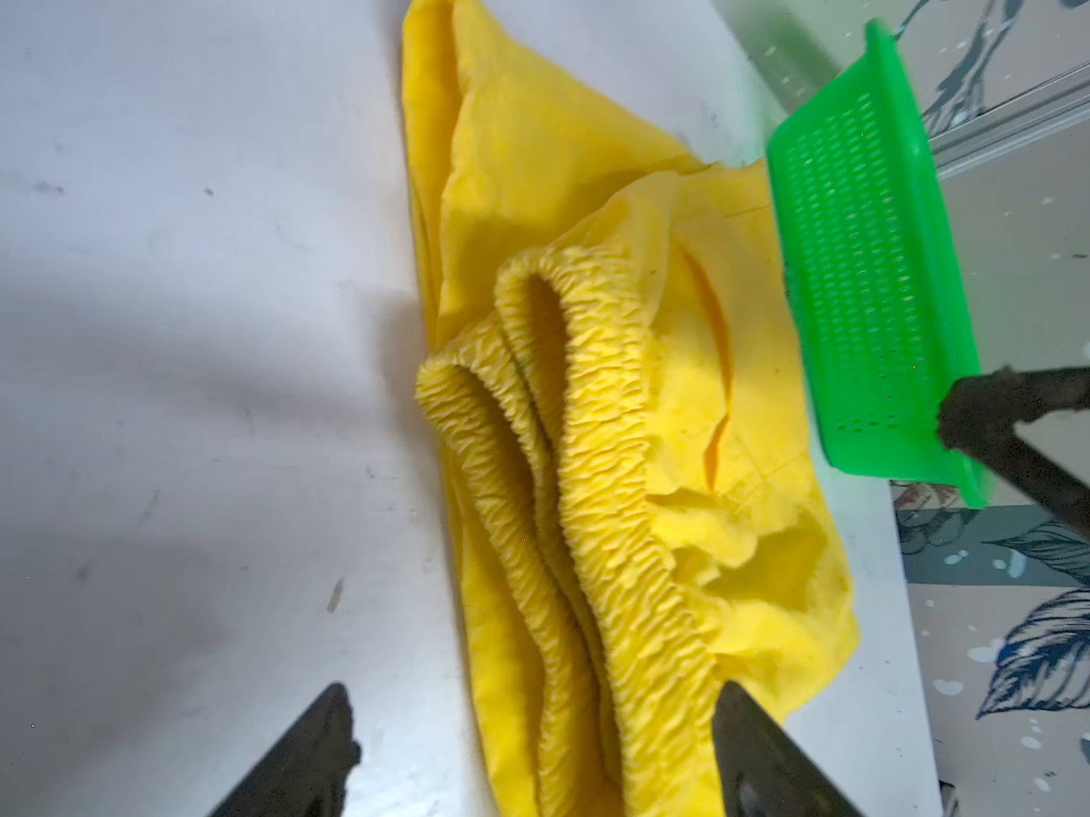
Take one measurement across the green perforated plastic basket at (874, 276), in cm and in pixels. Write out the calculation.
Real span ≈ 30.6 cm
Edges: (829, 83), (918, 480)
Apparent span = √((918 - 829)² + (480 - 83)²) = 407 px
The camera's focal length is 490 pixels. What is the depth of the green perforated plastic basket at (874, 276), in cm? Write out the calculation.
Depth = focal length · real span / apparent span = 490 · 30.6 / 407 = 36.8 cm
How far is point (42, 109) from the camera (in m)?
0.103
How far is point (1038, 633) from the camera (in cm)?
54.2
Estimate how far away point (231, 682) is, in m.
0.110
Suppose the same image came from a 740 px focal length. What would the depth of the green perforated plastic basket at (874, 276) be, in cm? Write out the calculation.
Depth = focal length · real span / apparent span = 740 · 30.6 / 407 = 55.6 cm
